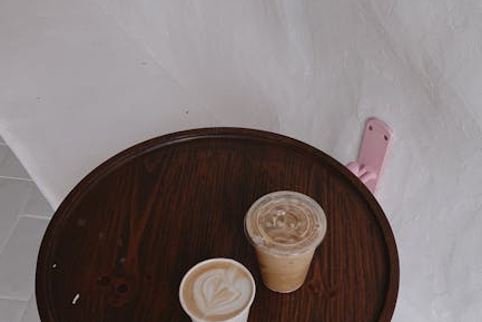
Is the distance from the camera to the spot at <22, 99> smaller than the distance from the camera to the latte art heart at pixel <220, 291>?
no

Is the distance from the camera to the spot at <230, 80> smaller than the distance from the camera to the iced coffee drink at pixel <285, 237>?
no

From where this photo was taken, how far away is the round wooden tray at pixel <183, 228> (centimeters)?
112.3 centimeters

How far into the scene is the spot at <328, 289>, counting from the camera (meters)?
1.071 meters

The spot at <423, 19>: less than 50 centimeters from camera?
no

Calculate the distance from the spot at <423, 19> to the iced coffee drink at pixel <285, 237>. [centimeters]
28.9 centimeters

